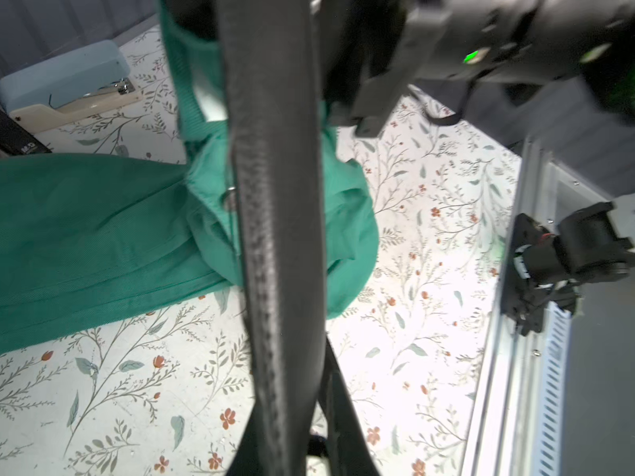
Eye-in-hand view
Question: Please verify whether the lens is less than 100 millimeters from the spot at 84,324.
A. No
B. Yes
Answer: A

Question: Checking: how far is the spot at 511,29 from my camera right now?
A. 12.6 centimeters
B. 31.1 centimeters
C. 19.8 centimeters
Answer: A

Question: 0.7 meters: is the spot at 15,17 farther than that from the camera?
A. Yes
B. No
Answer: B

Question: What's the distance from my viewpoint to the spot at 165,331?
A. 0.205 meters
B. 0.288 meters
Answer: B

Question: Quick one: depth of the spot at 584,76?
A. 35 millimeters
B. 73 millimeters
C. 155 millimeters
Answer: C

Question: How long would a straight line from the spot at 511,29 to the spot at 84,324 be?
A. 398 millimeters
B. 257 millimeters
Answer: A

